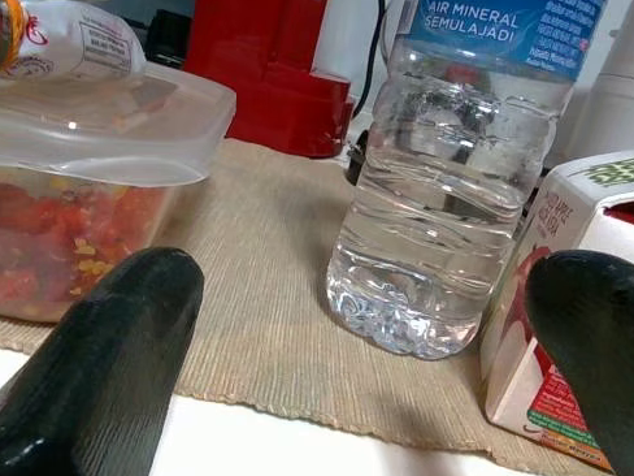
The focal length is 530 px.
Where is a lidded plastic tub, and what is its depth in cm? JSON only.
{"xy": [35, 187], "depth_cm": 11.3}
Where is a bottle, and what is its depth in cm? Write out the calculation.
Position in the image: (476, 147)
Edge pixels: (378, 95), (546, 151)
Apparent size = √((546 - 378)² + (151 - 95)²) = 177 px
Actual size ≈ 5.5 cm
Distance = focal length × actual size / apparent size = 530 × 5.5 / 177 = 16.5 cm
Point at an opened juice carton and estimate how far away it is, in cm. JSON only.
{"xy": [530, 372], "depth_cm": 14.2}
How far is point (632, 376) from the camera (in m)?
0.073
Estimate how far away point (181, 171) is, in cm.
12.3
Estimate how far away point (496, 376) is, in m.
0.154
